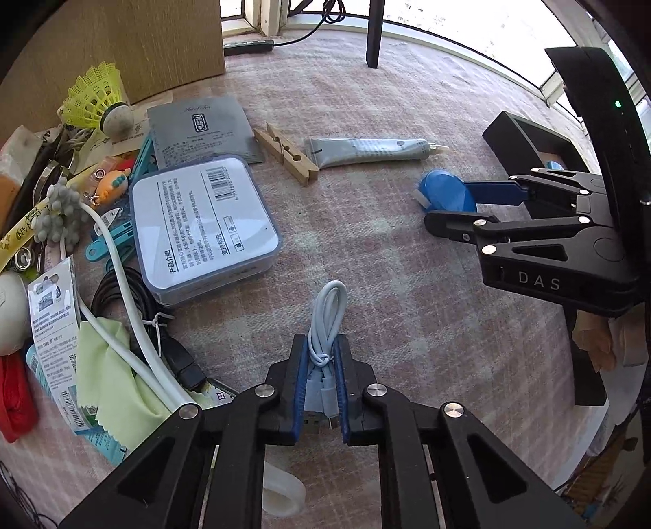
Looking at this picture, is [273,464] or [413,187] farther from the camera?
[413,187]

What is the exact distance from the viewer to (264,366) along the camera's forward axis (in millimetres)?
122

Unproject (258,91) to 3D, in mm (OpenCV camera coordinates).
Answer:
(-57, -166, 175)

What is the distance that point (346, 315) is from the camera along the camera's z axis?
0.135 metres

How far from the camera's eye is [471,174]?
18.4cm

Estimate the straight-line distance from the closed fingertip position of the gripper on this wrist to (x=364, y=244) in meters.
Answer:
0.062

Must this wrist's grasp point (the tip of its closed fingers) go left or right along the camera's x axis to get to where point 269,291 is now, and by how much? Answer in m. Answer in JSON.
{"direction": "left", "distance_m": 0.028}

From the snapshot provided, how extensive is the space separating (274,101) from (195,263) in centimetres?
16.4

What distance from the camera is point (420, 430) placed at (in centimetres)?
6.0

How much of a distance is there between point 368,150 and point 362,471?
0.685 feet

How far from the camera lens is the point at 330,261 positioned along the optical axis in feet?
0.466

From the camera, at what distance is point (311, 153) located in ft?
0.520

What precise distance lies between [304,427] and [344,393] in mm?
48

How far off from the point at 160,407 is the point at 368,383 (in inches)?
3.67

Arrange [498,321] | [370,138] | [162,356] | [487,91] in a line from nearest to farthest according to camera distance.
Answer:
[162,356], [498,321], [370,138], [487,91]

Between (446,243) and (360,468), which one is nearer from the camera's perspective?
(360,468)

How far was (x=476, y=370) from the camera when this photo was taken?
0.138 meters

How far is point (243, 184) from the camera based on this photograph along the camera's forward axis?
120 millimetres

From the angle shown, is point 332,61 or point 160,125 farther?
point 332,61

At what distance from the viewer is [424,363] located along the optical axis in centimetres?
13.4

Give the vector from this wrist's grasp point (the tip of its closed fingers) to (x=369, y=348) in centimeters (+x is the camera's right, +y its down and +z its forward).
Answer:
(2.7, 0.5, 0.2)

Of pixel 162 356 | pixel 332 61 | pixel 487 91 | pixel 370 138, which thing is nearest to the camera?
pixel 162 356

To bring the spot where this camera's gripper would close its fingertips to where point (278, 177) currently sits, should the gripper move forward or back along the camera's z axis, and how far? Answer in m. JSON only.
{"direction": "forward", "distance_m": 0.022}

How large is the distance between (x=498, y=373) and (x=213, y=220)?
0.207m

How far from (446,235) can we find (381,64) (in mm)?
249

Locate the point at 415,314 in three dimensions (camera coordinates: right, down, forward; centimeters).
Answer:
(5.6, 2.3, 14.2)

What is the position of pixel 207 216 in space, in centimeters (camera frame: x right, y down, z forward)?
(-5.3, -2.8, 10.6)
